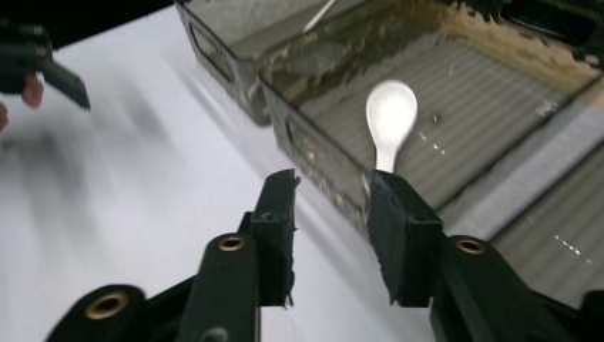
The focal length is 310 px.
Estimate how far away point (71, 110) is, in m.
0.343
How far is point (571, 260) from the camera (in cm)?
19.8
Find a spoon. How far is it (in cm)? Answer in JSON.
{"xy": [391, 100], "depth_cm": 26.9}
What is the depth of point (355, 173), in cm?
17.4
